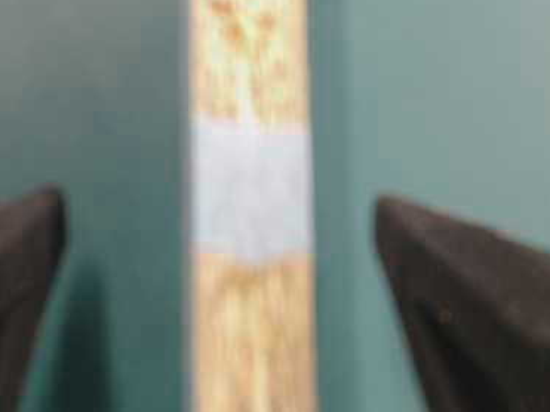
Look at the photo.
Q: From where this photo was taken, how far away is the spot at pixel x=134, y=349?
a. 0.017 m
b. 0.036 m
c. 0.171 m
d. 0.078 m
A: c.
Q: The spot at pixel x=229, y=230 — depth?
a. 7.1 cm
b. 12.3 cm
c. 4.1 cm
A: b.
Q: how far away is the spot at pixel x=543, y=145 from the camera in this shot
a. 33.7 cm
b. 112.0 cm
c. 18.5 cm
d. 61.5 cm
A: c.
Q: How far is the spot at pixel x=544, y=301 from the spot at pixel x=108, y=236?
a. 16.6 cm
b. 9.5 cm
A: b.
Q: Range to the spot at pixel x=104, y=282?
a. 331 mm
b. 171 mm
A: b.
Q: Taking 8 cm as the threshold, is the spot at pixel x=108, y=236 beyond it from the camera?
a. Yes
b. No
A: a.
